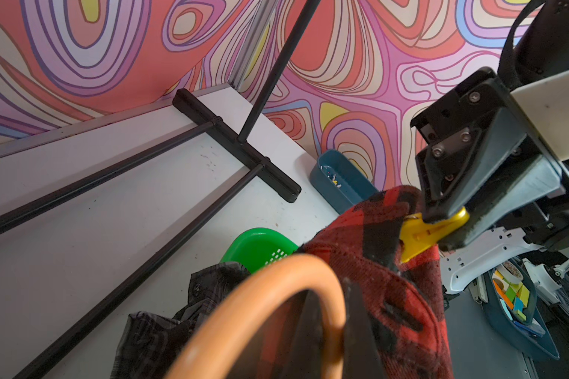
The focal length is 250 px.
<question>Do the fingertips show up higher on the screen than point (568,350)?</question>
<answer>Yes.</answer>
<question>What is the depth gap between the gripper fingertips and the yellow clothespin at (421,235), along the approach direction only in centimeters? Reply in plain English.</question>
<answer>Approximately 4.4 cm.</answer>
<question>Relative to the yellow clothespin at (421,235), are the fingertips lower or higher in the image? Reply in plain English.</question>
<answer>In the image, the fingertips appear lower than the yellow clothespin at (421,235).</answer>
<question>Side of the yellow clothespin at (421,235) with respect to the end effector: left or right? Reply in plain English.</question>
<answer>Right, as far as I can tell.</answer>
